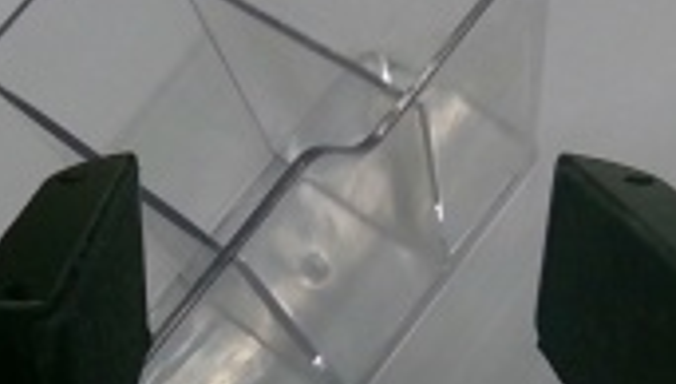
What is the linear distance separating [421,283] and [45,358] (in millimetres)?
145

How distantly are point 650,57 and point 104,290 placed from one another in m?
0.188

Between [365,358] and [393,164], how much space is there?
2.80 inches

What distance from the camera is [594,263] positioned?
10.0 centimetres

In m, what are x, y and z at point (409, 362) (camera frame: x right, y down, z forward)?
(0.018, 0.043, 0.213)

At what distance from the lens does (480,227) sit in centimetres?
22.5

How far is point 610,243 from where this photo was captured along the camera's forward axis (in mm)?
96

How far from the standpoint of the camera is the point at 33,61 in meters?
0.161

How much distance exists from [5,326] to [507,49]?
12.3 cm

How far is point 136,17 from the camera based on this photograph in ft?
0.582

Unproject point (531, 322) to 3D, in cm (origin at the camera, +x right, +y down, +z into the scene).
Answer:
(4.7, 3.2, 21.2)

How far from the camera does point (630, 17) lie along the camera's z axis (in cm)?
24.3

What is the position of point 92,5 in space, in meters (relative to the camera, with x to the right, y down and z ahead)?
(-0.048, -0.036, 0.167)

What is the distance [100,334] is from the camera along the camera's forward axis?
85 millimetres

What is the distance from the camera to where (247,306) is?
0.134 meters

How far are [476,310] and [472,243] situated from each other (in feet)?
0.060

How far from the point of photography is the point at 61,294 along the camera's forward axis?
7.7cm
